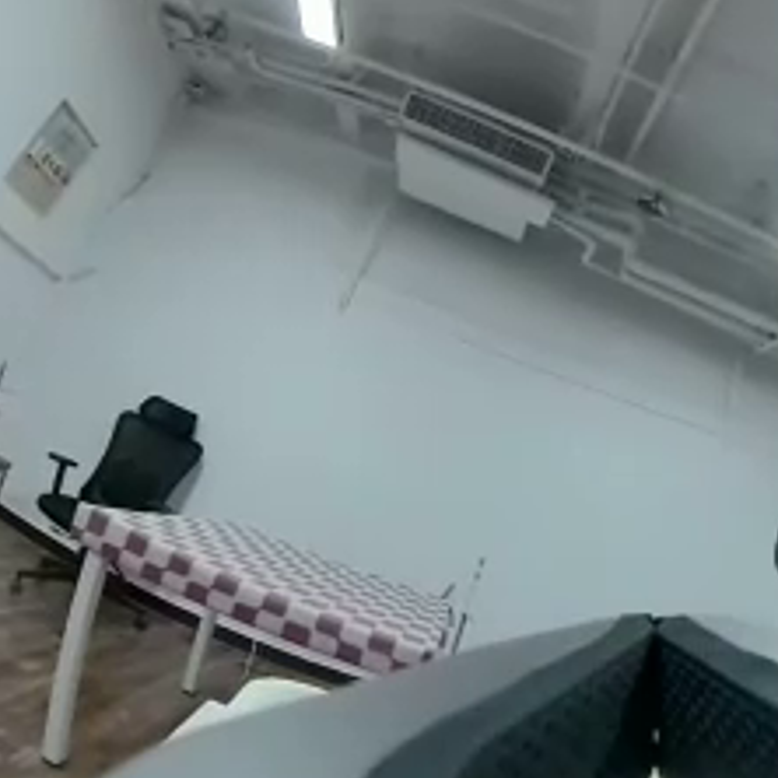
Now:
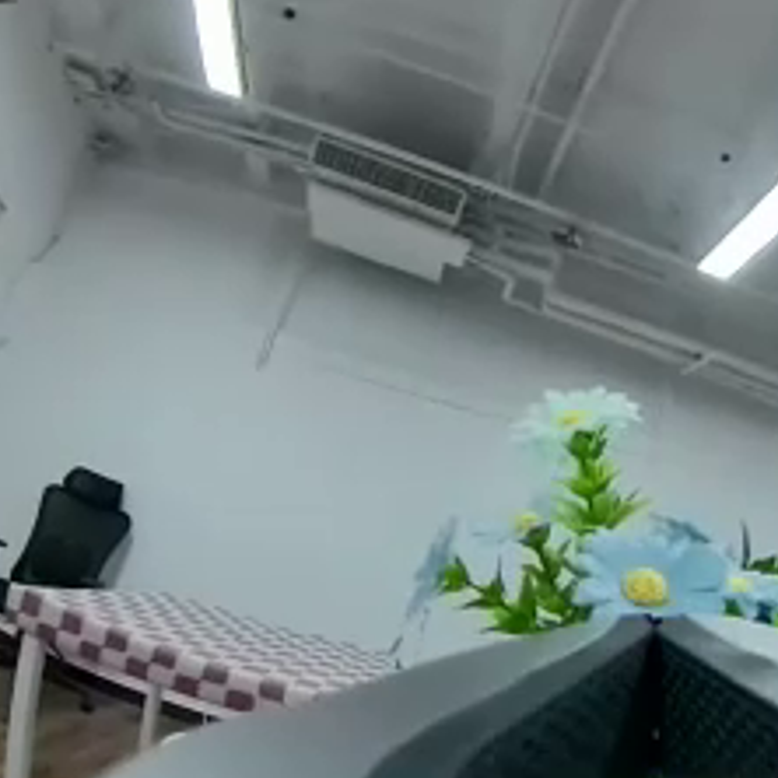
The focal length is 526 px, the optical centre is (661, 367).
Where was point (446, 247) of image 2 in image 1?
[531, 206]
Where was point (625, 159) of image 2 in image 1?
[715, 130]
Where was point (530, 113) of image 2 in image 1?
[623, 77]
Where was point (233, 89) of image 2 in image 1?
[327, 39]
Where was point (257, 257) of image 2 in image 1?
[343, 206]
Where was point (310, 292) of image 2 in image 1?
[393, 244]
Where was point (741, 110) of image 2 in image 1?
out of view
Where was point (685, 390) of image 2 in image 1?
[757, 370]
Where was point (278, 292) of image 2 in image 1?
[362, 242]
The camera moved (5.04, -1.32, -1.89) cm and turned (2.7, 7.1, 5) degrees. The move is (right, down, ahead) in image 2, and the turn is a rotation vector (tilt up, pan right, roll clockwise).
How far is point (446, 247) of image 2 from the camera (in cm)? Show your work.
Match in image 1: (531, 206)
Lens distortion: too large to triangulate
Estimated depth ≈ 285.8 cm
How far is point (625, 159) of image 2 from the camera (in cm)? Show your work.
Match in image 1: (715, 130)
Lens distortion: too large to triangulate
Estimated depth ≈ 314.6 cm
